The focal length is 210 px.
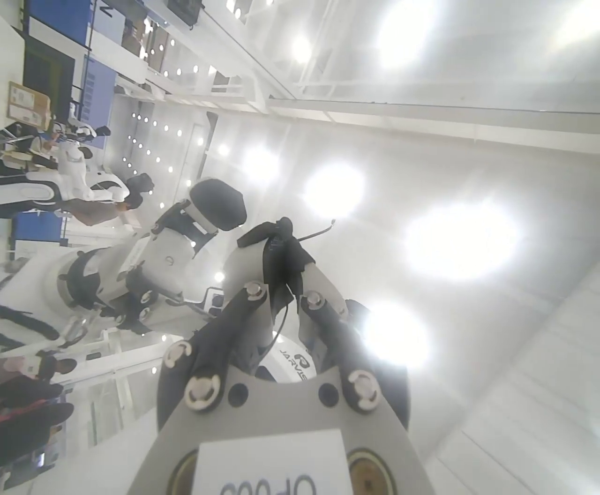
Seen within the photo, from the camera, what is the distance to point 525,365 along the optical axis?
3449mm

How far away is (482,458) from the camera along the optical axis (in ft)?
11.113

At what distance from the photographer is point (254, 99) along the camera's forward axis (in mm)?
4906

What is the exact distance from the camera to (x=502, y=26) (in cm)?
297.6

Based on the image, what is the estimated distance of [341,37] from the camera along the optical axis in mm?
4360

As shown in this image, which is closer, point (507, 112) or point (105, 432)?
point (507, 112)

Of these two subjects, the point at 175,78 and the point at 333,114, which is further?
the point at 175,78

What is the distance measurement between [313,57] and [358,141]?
235.3 centimetres

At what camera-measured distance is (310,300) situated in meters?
0.088

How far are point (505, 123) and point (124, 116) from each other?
8388mm

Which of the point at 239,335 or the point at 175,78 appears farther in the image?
the point at 175,78

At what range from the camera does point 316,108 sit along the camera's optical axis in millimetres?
4419

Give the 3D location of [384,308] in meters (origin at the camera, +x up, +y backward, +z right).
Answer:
(-1.232, -4.106, 1.888)

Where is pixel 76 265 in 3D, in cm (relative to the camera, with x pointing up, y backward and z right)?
(-1.7, -18.2, -18.4)

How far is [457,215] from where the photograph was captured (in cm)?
370.0

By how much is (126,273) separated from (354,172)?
15.105 ft

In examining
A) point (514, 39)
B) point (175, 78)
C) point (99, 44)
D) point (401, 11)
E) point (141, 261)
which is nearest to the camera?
point (141, 261)

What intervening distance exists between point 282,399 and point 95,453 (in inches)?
15.51

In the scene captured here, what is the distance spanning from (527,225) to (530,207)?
27.8 centimetres

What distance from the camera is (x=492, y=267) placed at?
360.6cm

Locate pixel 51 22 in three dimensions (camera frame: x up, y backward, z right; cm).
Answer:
(362.4, -339.3, -384.4)

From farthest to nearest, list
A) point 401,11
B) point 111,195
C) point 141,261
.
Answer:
1. point 401,11
2. point 111,195
3. point 141,261

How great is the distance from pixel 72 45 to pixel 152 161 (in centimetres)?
285.0
